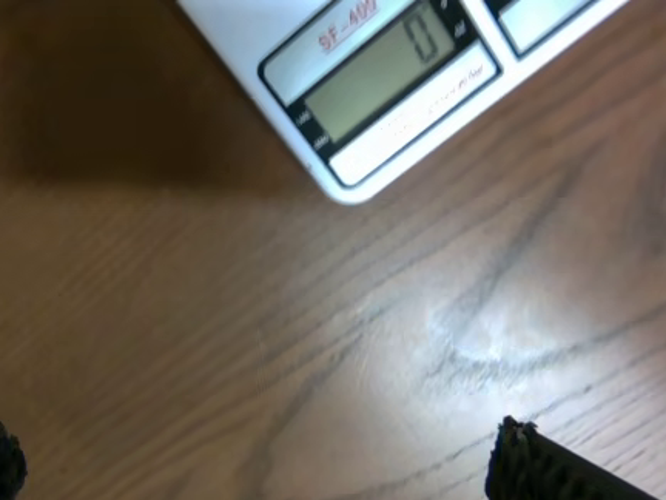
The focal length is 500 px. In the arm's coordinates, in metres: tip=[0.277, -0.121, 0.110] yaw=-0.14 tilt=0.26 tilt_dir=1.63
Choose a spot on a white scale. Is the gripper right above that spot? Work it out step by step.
White scale: pixel (370, 74)
Going straight down, the gripper lands at: (273, 301)
Gap right in the picture ≈ 0.033 m
Gap up in the picture ≈ 0.087 m
Picture right, in the arm's axes = (cos(yaw), sin(yaw)) = (cos(-0.14), sin(-0.14)) = (0.990, -0.140)
Picture up, in the arm's axes = (-sin(yaw), cos(yaw)) = (0.140, 0.990)
Move = gap right × picture right + gap up × picture up = 0.033 × (0.990, -0.140) + 0.087 × (0.140, 0.990) = (0.045, 0.082) m
Target = tip + move = (0.277, -0.121) + (0.045, 0.082) = (0.322, -0.039) m
Length of the move = √(0.045² + 0.082²) = 0.094 m
Lined up (within 0.02 m)? 0.094 ≥ 0.02, so no
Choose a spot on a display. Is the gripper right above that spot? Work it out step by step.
Display: pixel (404, 53)
Going straight down, the gripper lands at: (273, 301)
Gap right in the picture ≈ 0.044 m
Gap up in the picture ≈ 0.094 m
Picture right, in the arm's axes = (cos(yaw), sin(yaw)) = (cos(-0.14), sin(-0.14)) = (0.990, -0.140)
Picture up, in the arm's axes = (-sin(yaw), cos(yaw)) = (0.140, 0.990)
Move = gap right × picture right + gap up × picture up = 0.044 × (0.990, -0.140) + 0.094 × (0.140, 0.990) = (0.057, 0.087) m
Target = tip + move = (0.277, -0.121) + (0.057, 0.087) = (0.334, -0.034) m
Length of the move = √(0.057² + 0.087²) = 0.104 m
Lined up (within 0.02 m)? 0.104 ≥ 0.02, so no
